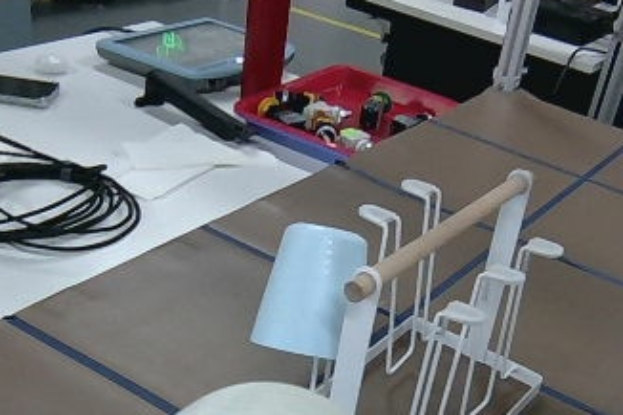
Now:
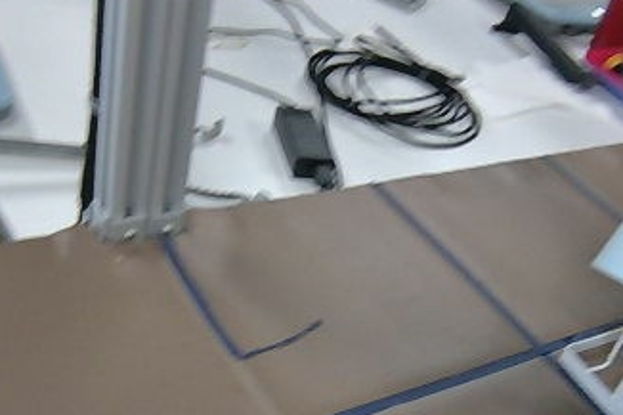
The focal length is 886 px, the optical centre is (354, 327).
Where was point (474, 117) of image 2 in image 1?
[130, 203]
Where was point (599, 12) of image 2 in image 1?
[239, 61]
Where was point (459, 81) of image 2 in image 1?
[101, 170]
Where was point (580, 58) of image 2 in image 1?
[229, 112]
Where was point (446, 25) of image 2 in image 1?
[83, 114]
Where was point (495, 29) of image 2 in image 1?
[138, 104]
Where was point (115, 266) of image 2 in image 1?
out of view
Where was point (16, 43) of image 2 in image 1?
out of view
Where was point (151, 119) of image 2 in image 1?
out of view
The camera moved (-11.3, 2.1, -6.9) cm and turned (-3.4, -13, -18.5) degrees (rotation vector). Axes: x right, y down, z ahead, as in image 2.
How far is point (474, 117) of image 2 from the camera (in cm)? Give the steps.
Match in image 1: (130, 203)
Lens distortion: small
With the camera's turn undone = (130, 203) rotated by (3.4, 13, 18.5) degrees = (389, 121)
Shift in x = 389 − 474 = -85 px
Pixels from centre = 389 − 354 = 35 px
Depth = (focal length × move right − pixels from centre × move ahead) / shift = (886 × (-11.3) − 35 × (-6.9)) / (-85) = (-10011.8 − (-241.5)) / (-85) = -9770.3 / (-85) = 114.9 cm
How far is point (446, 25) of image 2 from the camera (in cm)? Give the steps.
Match in image 1: (83, 114)
Lens distortion: small
With the camera's turn undone = (83, 114) rotated by (3.4, 13, 18.5) degrees = (373, 24)
Shift in x = 373 − 446 = -73 px
Pixels from centre = 373 − 354 = 19 px
Depth = (focal length × move right − pixels from centre × move ahead) / shift = (886 × (-11.3) − 19 × (-6.9)) / (-73) = (-10011.8 − (-131.1)) / (-73) = -9880.7 / (-73) = 135.4 cm
